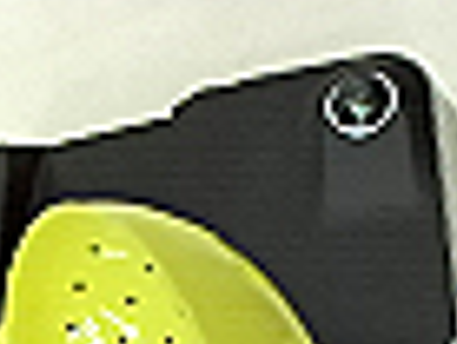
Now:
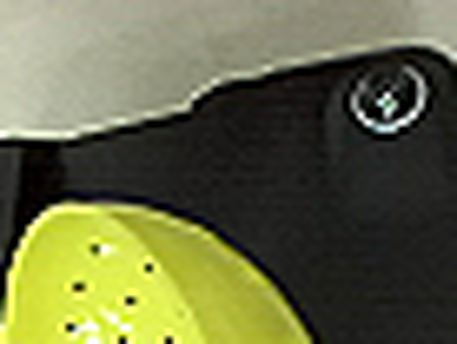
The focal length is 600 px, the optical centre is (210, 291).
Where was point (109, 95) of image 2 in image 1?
[90, 102]
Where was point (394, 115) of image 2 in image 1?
[366, 121]
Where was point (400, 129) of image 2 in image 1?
[370, 135]
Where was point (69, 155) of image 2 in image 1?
[54, 161]
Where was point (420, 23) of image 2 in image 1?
[396, 28]
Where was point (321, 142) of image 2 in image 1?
[297, 148]
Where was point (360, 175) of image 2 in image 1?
[335, 180]
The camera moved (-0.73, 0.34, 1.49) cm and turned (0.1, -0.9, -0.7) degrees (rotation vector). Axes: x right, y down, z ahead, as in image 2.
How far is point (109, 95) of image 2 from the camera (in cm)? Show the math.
Same point in image 1: (90, 102)
Lens distortion: small
Corrected for the turn = (90, 102) rotated by (-0.1, 0.9, 0.7) degrees = (102, 102)
Parallax in x = 102 - 109 = -7 px, too small to triangulate
Estimated depth ≈ 92.5 cm
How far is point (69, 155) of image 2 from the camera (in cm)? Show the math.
Same point in image 1: (54, 161)
Lens distortion: small
Corrected for the turn = (54, 161) rotated by (-0.1, 0.9, 0.7) degrees = (66, 161)
Parallax in y = 161 - 155 = 6 px, too small to triangulate
Estimated depth ≈ 64.9 cm
